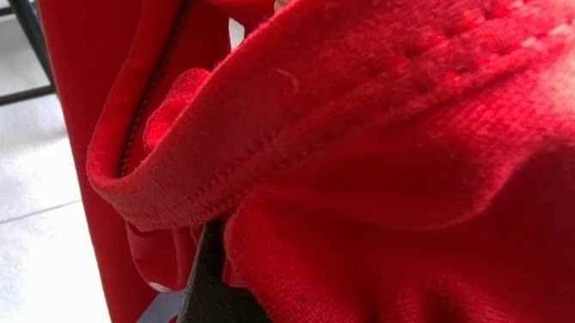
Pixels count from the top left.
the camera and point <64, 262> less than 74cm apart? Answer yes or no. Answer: No
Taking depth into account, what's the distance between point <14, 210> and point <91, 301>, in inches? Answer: Somewhere around 11.3in.
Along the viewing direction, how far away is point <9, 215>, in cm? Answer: I'd estimate 109.4cm.
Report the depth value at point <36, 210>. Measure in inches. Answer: It's about 43.3in away.
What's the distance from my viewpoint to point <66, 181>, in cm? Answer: Its depth is about 115.0cm.
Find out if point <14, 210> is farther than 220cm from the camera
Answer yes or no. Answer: No
